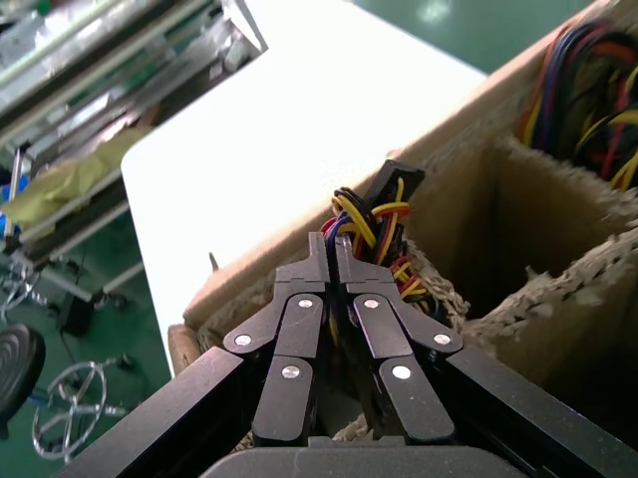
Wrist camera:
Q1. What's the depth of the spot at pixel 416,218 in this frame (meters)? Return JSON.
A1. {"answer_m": 0.239}

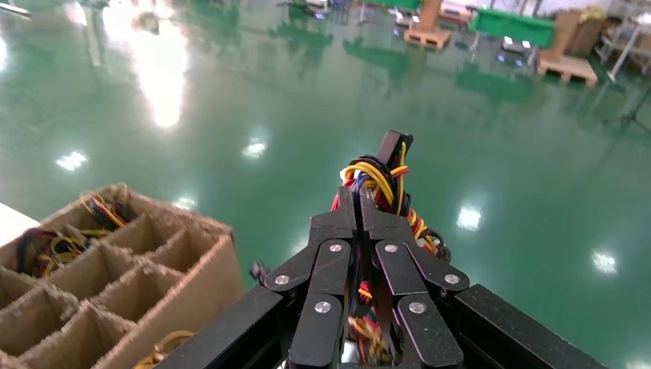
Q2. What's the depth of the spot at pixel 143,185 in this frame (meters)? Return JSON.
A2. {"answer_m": 2.257}

